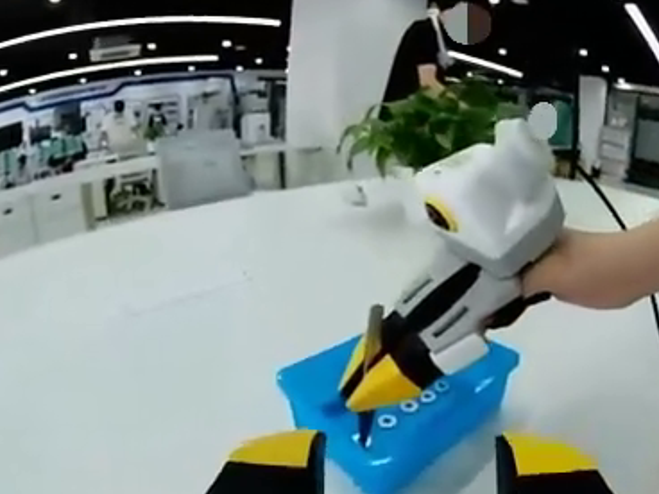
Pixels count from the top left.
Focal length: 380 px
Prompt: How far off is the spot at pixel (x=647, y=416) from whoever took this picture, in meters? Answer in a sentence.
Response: The spot at pixel (x=647, y=416) has a depth from the camera of 0.227 meters.

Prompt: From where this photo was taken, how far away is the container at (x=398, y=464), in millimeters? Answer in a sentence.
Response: From the lens, the container at (x=398, y=464) is about 206 millimeters away.

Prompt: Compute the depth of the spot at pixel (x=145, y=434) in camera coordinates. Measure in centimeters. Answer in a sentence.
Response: The spot at pixel (x=145, y=434) has a depth from the camera of 27.7 centimeters.

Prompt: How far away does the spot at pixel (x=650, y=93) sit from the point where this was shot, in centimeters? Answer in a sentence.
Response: The camera is separated from the spot at pixel (x=650, y=93) by 372.8 centimeters.

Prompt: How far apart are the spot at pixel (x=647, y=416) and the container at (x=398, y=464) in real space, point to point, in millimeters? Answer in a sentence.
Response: The distance separating the spot at pixel (x=647, y=416) and the container at (x=398, y=464) is roughly 244 millimeters.

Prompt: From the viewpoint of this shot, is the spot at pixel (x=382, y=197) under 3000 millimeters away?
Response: Yes

